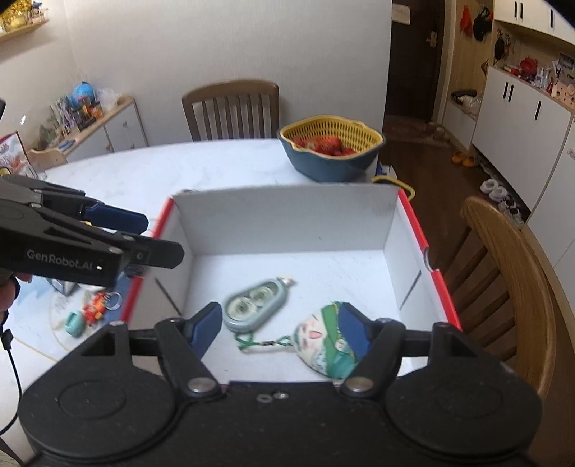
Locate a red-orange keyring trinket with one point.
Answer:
[96, 309]

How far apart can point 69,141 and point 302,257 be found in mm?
1143

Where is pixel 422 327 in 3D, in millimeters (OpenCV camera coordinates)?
(140, 81, 229)

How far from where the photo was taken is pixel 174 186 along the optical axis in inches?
20.38

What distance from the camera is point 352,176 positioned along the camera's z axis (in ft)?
1.507

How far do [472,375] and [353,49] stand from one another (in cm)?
132.0

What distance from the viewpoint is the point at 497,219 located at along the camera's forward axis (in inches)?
14.82

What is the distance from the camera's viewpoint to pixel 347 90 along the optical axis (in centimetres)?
110.6

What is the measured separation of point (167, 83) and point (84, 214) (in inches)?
50.34

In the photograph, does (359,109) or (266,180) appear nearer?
(266,180)

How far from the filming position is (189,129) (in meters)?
1.283

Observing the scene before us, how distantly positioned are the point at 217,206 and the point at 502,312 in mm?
1422

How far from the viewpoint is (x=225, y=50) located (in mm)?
978

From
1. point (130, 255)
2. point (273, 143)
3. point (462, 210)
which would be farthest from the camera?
point (273, 143)

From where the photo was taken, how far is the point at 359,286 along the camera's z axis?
0.332 metres

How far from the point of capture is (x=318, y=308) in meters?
0.316

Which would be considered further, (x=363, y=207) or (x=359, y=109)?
(x=359, y=109)

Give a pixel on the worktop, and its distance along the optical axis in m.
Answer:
[151, 168], 0.583 m

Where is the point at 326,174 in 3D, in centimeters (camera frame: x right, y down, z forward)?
(7.9, -12.3, 44.7)
